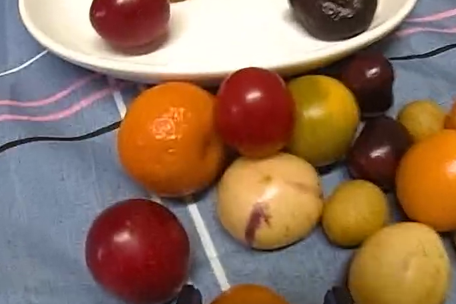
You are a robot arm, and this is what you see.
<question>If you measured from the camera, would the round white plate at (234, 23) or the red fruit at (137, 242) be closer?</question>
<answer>The red fruit, by the look of it.</answer>
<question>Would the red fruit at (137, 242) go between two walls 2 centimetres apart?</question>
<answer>No</answer>
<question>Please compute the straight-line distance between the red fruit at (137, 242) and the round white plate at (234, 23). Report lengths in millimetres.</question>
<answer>147 millimetres</answer>
